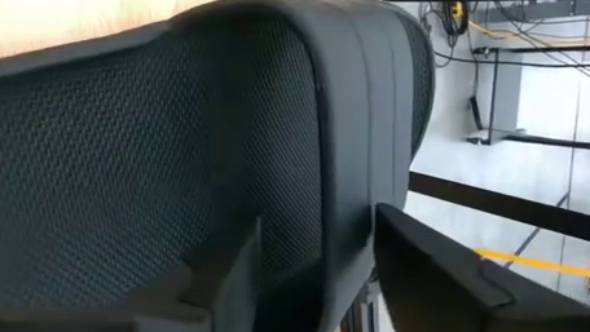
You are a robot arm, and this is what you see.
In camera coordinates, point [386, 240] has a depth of 3.8 in.
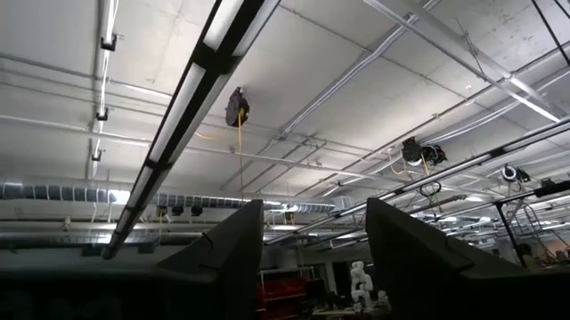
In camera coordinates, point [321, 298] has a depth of 182.7 in.
